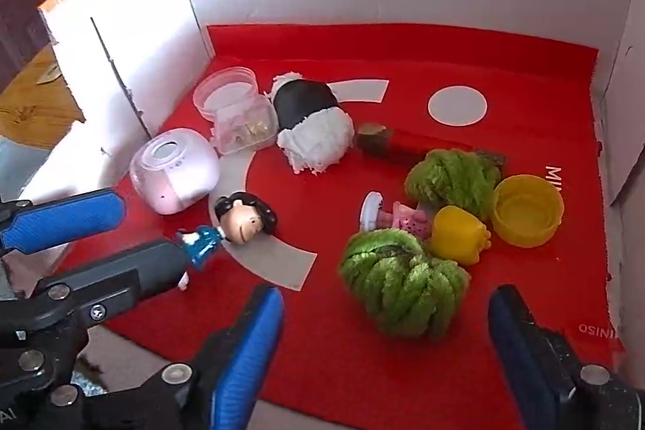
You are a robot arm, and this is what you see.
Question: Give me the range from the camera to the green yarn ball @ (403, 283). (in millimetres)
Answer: 127 mm

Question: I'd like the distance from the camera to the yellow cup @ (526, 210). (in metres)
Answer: 0.161 m

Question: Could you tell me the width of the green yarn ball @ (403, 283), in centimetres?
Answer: 3.0 cm

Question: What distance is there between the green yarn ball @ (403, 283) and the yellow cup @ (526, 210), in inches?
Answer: 2.6 in

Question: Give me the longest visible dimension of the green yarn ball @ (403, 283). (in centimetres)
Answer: 4.3 cm

